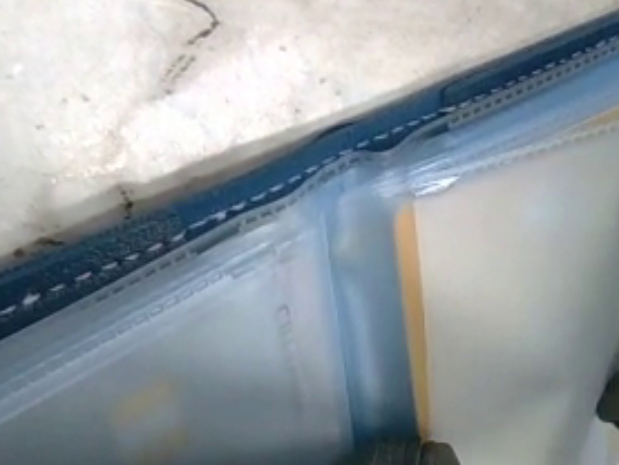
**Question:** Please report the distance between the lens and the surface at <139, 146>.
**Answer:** 11.0 cm.

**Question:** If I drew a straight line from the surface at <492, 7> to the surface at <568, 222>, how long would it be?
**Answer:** Best guess: 3.6 cm.

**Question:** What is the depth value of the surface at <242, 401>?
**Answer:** Depth: 11.7 cm.

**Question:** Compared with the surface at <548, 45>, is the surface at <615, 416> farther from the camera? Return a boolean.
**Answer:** True

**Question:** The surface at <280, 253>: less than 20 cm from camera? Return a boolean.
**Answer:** True

